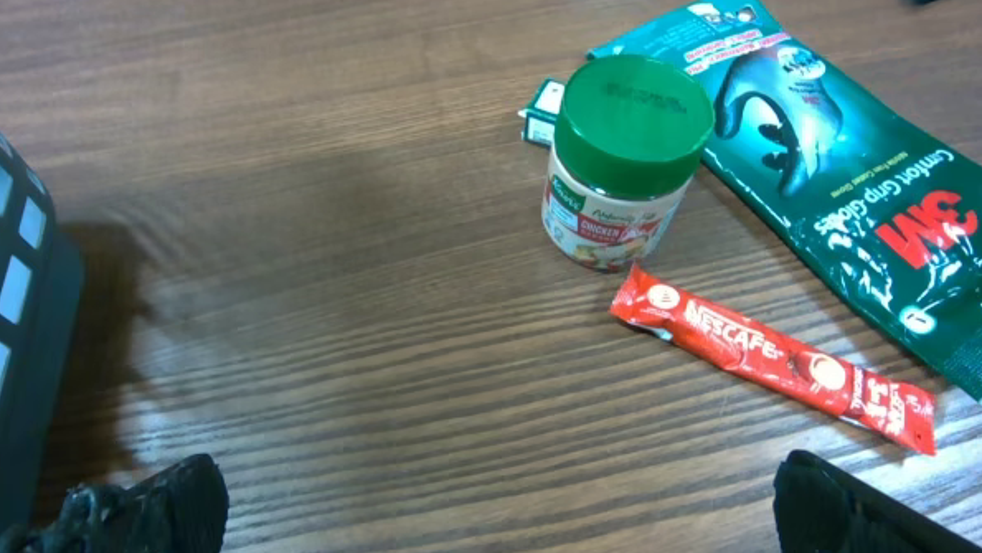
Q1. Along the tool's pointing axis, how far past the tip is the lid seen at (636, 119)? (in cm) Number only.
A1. 16.2

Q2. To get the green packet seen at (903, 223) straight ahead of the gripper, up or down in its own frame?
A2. down

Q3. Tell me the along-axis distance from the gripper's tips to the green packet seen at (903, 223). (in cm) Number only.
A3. 20.6

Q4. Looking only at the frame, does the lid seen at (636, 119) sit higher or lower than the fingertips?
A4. higher

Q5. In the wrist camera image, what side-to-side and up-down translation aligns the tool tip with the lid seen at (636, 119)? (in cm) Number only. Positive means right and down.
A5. [5.5, -3.9]

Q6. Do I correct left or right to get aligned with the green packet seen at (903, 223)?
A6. right

